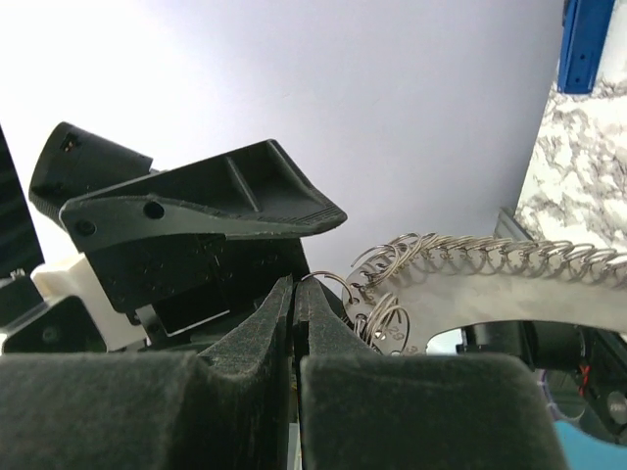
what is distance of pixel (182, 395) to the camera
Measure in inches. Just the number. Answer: 1.3
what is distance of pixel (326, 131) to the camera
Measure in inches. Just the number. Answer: 25.1
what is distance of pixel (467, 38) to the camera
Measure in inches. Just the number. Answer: 22.1
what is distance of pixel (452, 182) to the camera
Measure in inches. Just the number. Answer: 26.5
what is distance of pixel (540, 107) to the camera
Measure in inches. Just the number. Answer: 23.6
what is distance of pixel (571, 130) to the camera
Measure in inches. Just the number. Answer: 19.6
